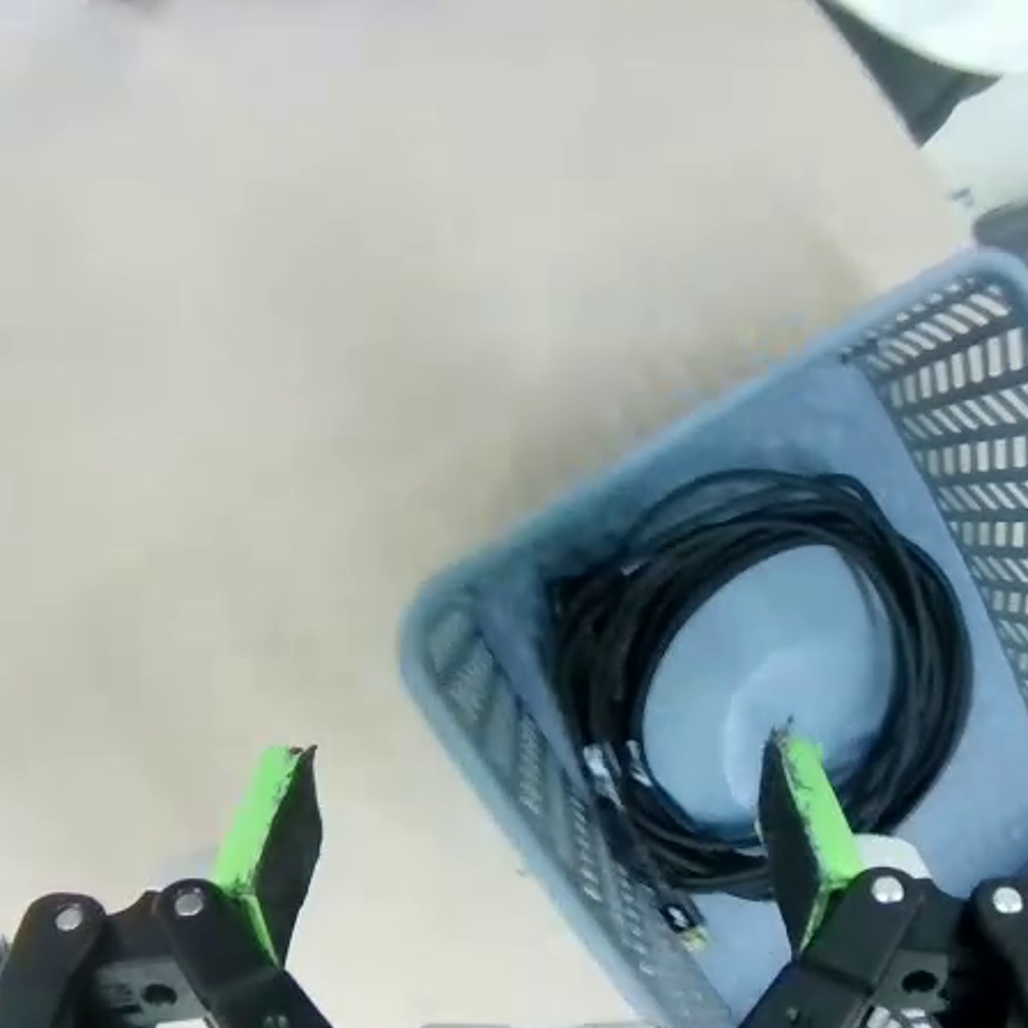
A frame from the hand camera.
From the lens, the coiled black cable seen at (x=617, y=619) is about 32 cm away.
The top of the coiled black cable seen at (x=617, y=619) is 2 cm above the table.
